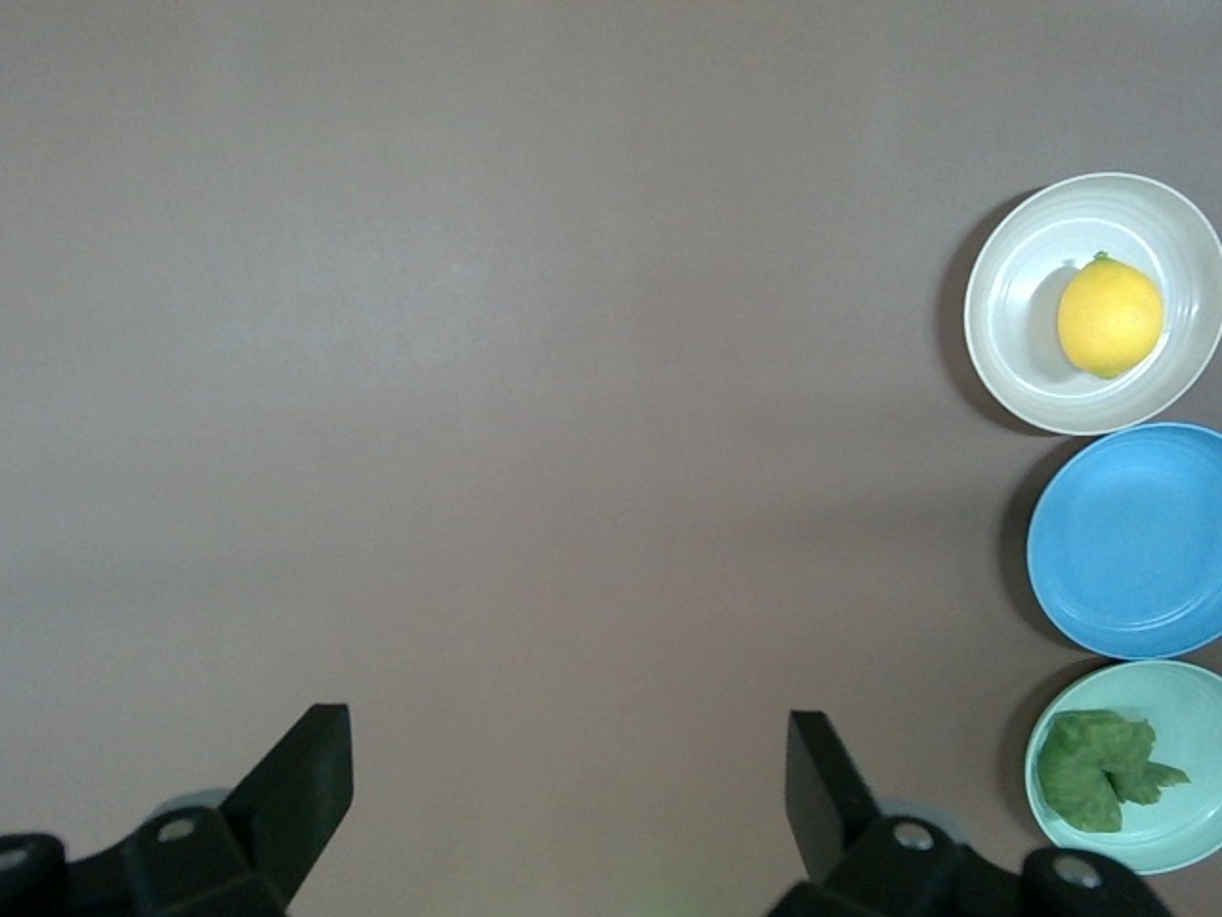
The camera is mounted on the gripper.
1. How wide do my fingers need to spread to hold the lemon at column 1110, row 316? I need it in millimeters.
75
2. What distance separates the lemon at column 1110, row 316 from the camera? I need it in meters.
0.53
